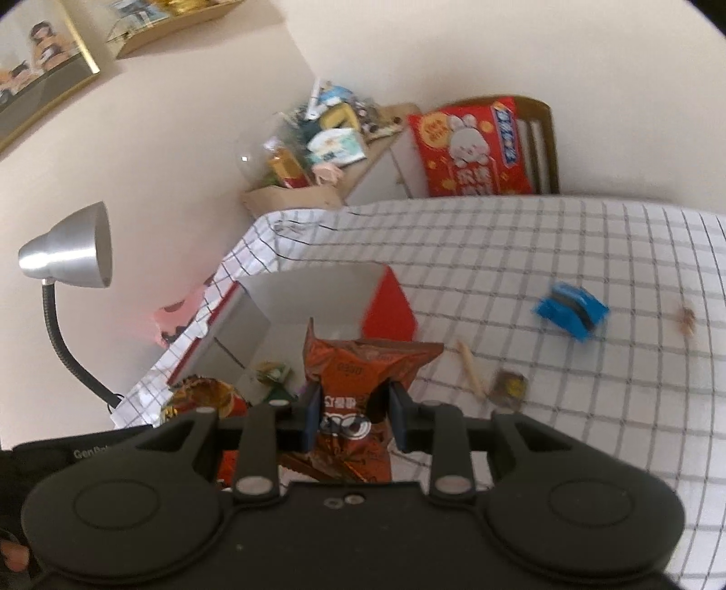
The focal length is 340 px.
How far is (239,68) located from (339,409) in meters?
1.125

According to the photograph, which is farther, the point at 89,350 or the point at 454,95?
the point at 454,95

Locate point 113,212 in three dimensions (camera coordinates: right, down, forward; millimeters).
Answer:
(-580, -232, 627)

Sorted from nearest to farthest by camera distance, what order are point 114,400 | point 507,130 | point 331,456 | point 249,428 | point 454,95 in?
point 249,428 < point 331,456 < point 114,400 < point 507,130 < point 454,95

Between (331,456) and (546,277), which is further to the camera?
(546,277)

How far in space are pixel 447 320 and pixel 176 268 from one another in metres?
0.696

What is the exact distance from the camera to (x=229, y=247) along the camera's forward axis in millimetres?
904

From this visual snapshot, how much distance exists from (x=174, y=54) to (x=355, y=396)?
1048 millimetres

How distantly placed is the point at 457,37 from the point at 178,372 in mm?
1148

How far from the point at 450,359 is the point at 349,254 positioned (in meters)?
0.313

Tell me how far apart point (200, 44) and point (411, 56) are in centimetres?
68.3

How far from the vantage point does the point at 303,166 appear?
839 mm

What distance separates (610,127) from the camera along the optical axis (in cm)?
72.7

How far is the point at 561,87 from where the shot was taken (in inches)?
28.61

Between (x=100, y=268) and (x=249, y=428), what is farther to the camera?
(x=100, y=268)

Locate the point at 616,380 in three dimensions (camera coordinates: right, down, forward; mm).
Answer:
(268, 73, 266)

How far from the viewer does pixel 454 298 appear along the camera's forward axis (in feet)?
1.449

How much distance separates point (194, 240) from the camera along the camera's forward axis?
0.816 m

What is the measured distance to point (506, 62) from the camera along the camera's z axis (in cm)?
76.1

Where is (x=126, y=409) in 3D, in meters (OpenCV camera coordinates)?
(-0.432, 0.188, 0.507)

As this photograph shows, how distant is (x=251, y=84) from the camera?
2.864ft

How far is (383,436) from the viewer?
0.425 ft

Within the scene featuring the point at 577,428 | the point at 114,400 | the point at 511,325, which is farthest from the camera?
the point at 114,400
